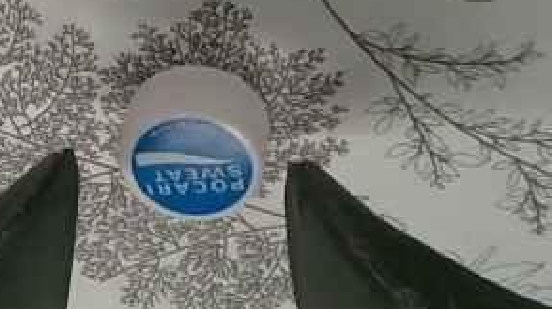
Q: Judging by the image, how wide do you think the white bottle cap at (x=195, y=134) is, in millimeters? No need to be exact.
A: 28mm
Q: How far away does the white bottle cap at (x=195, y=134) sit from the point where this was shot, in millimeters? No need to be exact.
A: 144mm
